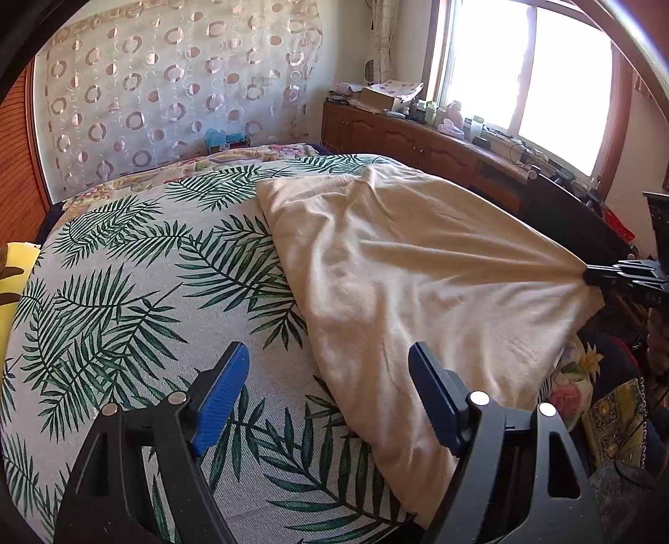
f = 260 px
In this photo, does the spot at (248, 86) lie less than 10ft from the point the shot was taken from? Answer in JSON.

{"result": true}

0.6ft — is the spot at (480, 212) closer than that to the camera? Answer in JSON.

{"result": false}

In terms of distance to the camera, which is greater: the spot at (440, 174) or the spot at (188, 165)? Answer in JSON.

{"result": "spot at (440, 174)"}

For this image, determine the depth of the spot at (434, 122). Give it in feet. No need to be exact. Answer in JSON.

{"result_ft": 5}

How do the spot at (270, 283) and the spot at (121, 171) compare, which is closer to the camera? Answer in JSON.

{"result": "spot at (270, 283)"}

